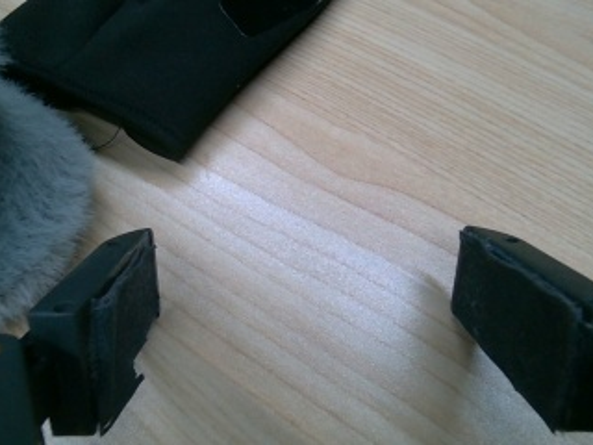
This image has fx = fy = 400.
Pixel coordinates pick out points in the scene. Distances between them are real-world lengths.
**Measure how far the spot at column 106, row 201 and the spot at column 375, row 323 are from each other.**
~0.084 metres

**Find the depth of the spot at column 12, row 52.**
Approximately 0.126 metres.

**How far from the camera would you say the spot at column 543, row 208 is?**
The depth is 0.126 metres.

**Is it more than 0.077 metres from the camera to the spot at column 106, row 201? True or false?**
true

